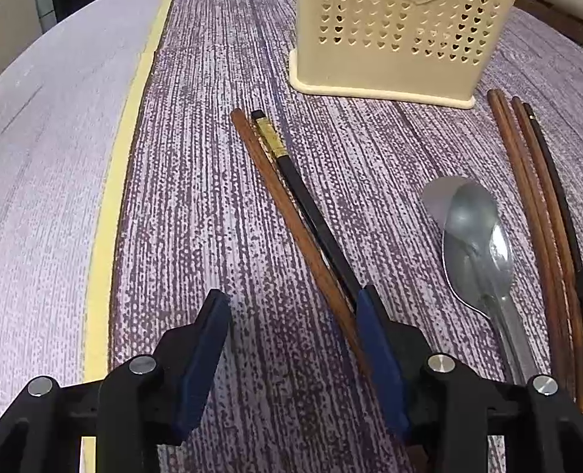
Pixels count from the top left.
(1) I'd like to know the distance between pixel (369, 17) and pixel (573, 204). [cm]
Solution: About 17.0 centimetres
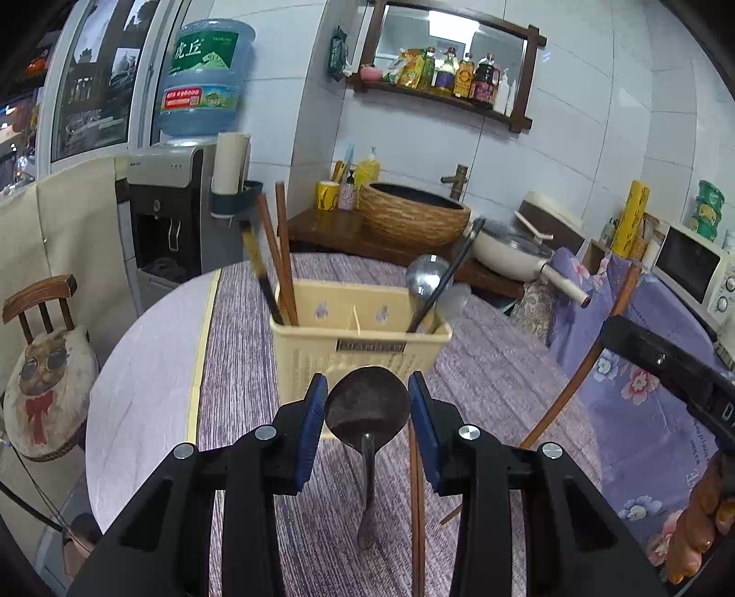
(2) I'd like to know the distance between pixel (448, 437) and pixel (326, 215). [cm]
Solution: About 99.1 centimetres
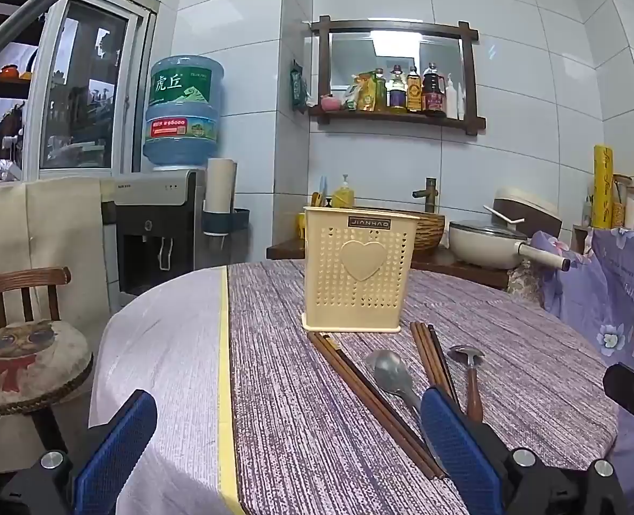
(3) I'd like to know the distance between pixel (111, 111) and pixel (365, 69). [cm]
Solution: About 109.2 centimetres
